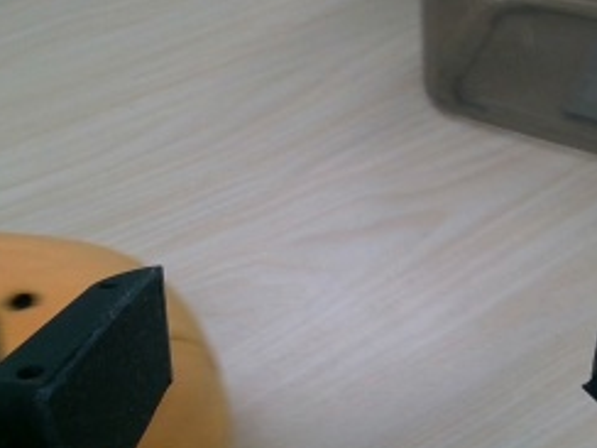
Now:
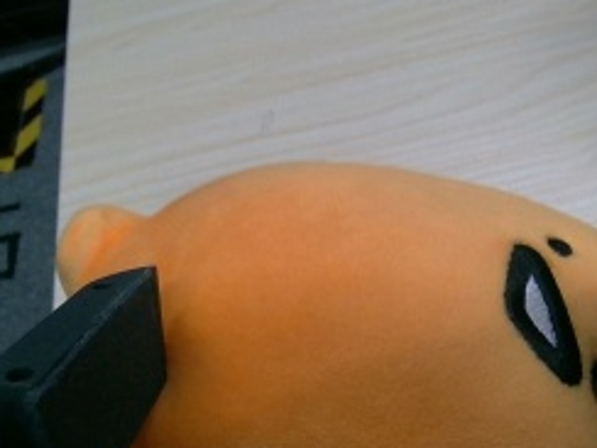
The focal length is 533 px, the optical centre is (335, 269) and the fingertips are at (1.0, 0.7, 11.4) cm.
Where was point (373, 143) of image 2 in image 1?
[89, 186]
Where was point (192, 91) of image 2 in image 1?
out of view
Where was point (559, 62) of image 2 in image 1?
[272, 82]
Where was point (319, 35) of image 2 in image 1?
[49, 83]
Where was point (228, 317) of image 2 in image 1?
out of view
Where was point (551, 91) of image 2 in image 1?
[263, 110]
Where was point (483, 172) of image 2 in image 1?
[189, 199]
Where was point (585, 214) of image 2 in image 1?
[277, 225]
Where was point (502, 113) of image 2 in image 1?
[216, 138]
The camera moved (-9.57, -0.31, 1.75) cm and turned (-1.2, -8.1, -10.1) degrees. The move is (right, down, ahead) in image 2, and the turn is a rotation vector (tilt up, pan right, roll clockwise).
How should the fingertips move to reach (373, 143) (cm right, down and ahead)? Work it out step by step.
Match in image 1: (89, 186)
Lens distortion: small
With the camera's turn undone = (89, 186) rotated by (1.2, 8.1, 10.1) degrees = (192, 145)
Disparity in x = 192 − 373 = -181 px
Pixels from centre = 192 − 335 = -143 px
Depth = (focal length × move right − pixels from centre × move ahead) / disparity = (533 × (-9.57) − (-143) × 1.75) / (-181) = (-5100.81 − (-250.25)) / (-181) = -4850.56 / (-181) = 26.8 cm
Right of the camera = (x − centre x) × depth / focal length = (373 − 335) × 26.8 / 533 = 1.9 cm
Down from the camera = (y − centre y) × depth / focal length = (143 − 269) × 26.8 / 533 = -6.3 cm
From the fingertips = (right, down, depth) − fingertips = (1.9, -6.3, 26.8) − (1.0, 0.7, 11.4) = (0.9, -7.0, 15.4) cm
Between the fingers? no
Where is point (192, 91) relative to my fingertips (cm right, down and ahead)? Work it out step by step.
Match in image 1: out of view, so can't triangulate
Depth ≈ 30.4 cm
Right of the camera = (x − centre x) × depth / focal length = (192 − 335) × 30.4 / 533 = -8.2 cm
Down from the camera = (y − centre y) × depth / focal length = (91 − 269) × 30.4 / 533 = -10.2 cm
From the fingertips = (right, down, depth) − fingertips = (-8.2, -10.2, 30.4) − (1.0, 0.7, 11.4) = (-9.2, -10.9, 19.0) cm
Between the fingers? no
